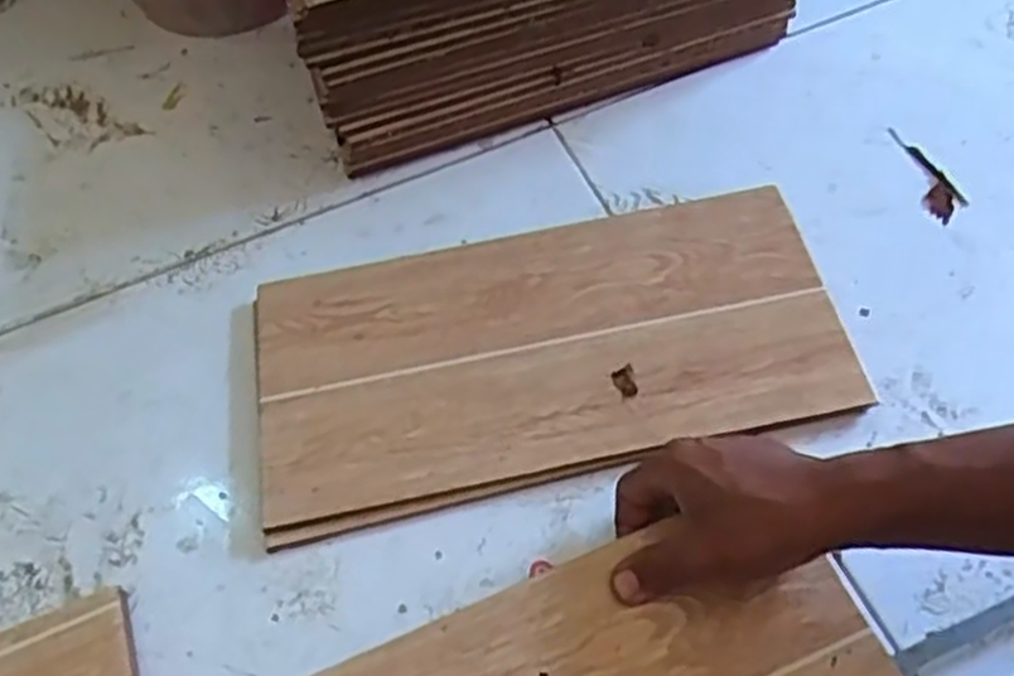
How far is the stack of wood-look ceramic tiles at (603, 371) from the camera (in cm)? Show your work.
Opposite edges: (258, 421), (824, 286)
Real size ≈ 40.5 cm
Size in the image = √((824 − 258)² + (421 − 286)²) = 582 px
Focal length ≈ 920 px
Depth = focal length × real size / size in the image = 920 × 40.5 / 582 = 64.0 cm
